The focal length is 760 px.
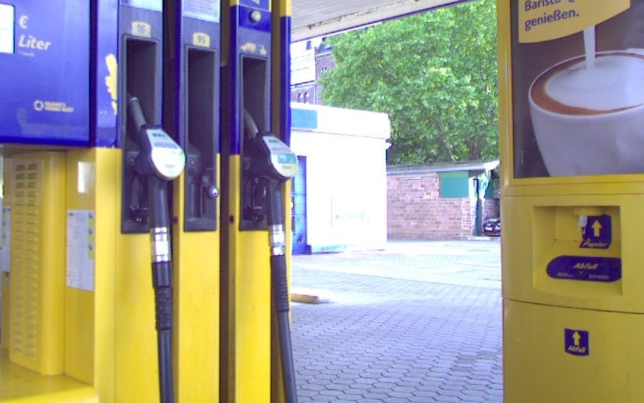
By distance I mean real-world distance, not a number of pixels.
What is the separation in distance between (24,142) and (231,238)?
912cm

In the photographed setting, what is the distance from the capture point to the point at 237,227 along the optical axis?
1098cm

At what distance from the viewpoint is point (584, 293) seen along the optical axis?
13.8 m

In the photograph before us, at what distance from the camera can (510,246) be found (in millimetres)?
3960

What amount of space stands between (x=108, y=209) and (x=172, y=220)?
2.79 meters

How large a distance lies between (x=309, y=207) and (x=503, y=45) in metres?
19.8

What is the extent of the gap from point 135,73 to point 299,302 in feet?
31.5

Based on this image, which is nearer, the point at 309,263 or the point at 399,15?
the point at 399,15

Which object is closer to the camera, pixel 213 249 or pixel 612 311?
pixel 213 249

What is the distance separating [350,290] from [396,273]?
4.25 m

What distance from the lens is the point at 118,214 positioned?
831 inches

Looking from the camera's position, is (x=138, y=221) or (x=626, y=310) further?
(x=138, y=221)

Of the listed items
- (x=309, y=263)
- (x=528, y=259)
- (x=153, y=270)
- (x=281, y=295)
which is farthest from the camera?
(x=309, y=263)

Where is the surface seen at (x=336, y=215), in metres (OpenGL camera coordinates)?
(0.42, -0.42, -24.37)

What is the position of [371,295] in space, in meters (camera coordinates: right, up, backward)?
(0.76, -1.46, -12.50)

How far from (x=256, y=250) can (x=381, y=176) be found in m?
15.5

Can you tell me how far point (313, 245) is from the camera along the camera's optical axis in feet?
77.6

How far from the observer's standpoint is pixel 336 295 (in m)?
12.1

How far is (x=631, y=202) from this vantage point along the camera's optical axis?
350 centimetres

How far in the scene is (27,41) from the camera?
50.4 inches

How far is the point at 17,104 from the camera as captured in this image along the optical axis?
4.74 ft

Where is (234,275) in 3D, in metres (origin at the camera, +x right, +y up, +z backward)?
(-1.24, -1.00, -10.57)

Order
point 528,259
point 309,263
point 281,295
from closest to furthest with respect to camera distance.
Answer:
point 528,259
point 281,295
point 309,263
